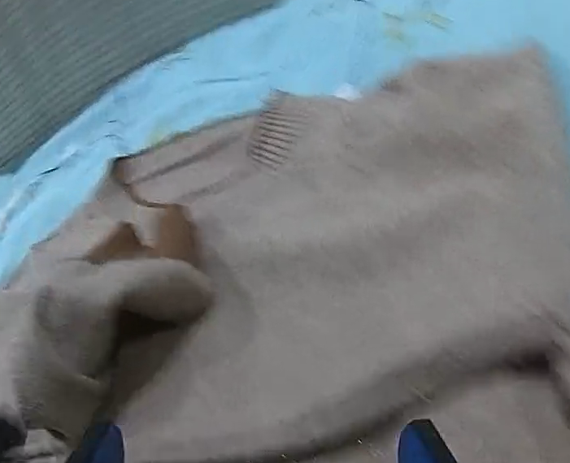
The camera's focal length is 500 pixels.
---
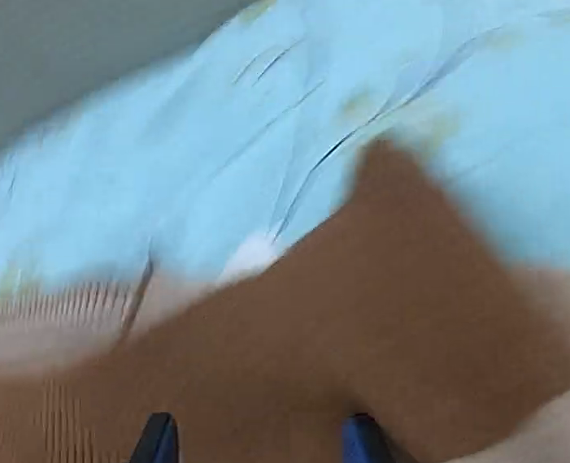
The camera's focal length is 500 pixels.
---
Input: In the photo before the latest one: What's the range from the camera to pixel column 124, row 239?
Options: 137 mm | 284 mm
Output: 284 mm
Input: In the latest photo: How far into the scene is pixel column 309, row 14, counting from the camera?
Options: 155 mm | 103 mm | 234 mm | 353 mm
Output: 234 mm
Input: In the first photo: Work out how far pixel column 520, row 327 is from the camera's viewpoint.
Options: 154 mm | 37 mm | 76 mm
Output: 154 mm
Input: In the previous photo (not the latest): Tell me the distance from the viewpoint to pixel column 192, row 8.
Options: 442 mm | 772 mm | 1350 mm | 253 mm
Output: 442 mm
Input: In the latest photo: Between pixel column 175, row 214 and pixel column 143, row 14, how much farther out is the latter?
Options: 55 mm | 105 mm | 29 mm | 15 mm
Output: 55 mm
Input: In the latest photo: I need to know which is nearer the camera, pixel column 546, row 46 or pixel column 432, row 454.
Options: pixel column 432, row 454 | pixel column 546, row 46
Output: pixel column 432, row 454
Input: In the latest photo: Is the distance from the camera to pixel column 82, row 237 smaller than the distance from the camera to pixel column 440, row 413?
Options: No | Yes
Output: No
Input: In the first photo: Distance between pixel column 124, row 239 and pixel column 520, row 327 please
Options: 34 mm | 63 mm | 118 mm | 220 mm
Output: 220 mm
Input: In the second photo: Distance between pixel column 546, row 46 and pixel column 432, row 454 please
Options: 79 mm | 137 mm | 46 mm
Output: 137 mm
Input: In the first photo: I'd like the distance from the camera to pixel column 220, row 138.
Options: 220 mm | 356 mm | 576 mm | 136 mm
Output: 356 mm
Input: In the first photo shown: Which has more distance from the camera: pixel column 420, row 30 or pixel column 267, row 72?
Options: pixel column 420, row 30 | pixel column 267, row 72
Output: pixel column 267, row 72
